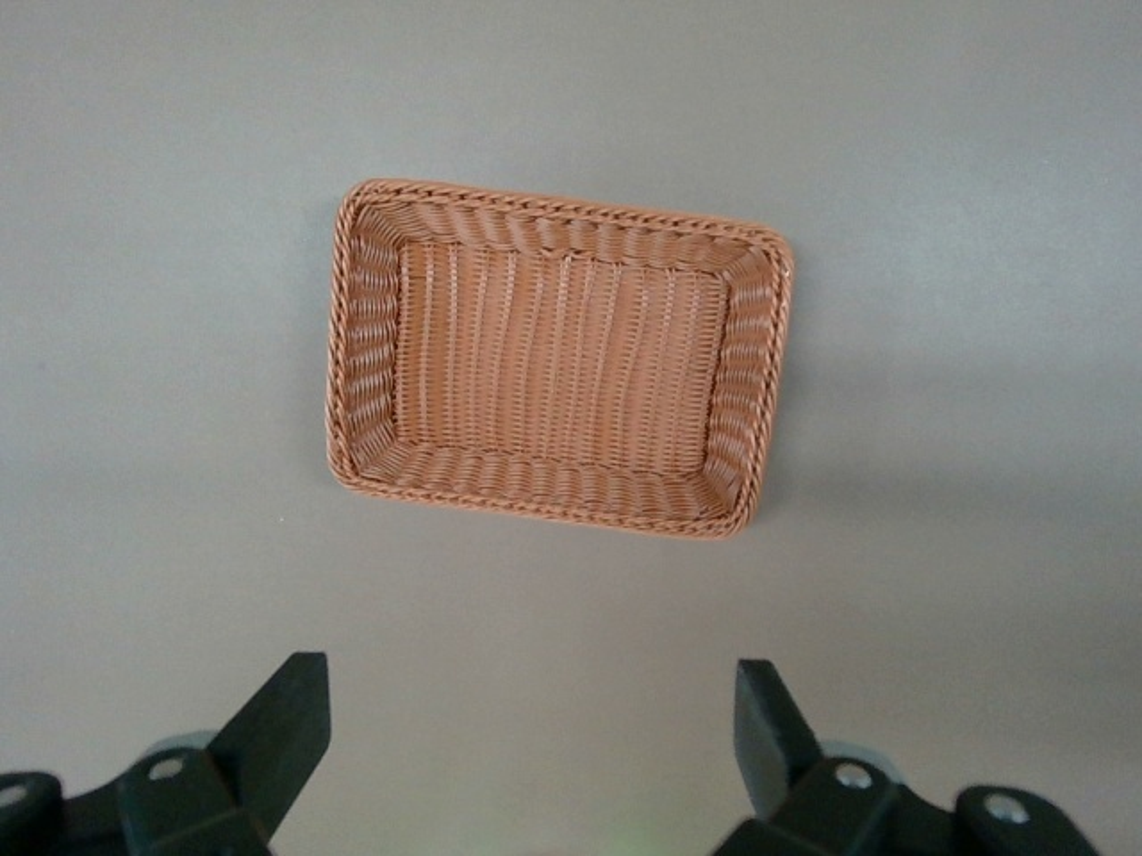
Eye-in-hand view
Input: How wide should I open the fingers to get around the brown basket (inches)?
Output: 9.4 inches.
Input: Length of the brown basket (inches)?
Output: 13.4 inches.
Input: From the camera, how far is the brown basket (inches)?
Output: 23.1 inches.
